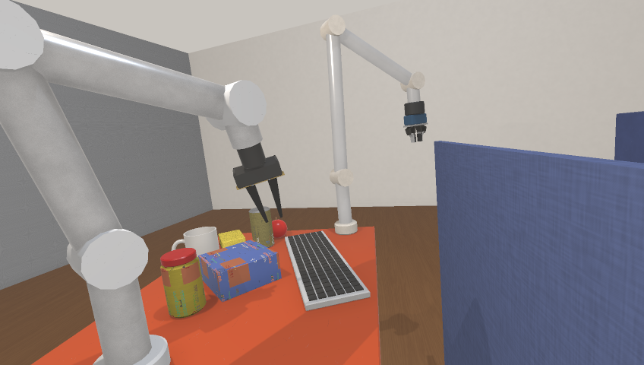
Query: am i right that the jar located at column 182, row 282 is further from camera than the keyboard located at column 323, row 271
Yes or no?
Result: No.
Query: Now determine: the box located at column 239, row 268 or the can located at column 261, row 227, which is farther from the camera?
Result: The can.
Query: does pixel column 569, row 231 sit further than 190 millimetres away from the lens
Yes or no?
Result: Yes.
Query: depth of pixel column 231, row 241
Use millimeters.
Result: About 943 millimetres.
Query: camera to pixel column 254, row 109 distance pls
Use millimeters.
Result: About 522 millimetres.
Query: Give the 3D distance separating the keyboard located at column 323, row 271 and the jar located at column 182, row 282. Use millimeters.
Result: About 295 millimetres.
